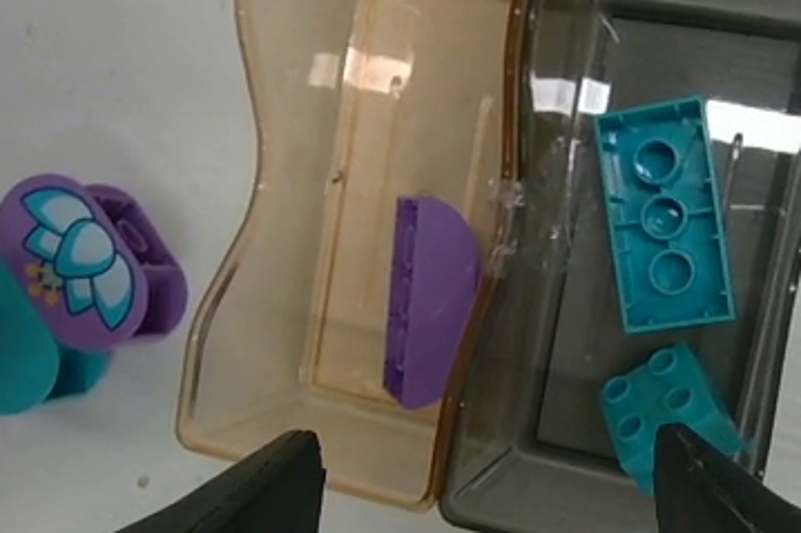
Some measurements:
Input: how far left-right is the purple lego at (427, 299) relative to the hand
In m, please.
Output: Left: 0.021 m.
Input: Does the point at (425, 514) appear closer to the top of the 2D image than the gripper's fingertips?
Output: No.
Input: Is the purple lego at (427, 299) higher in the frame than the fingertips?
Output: Yes.
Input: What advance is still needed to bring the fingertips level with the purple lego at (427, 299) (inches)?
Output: 3.6 in.
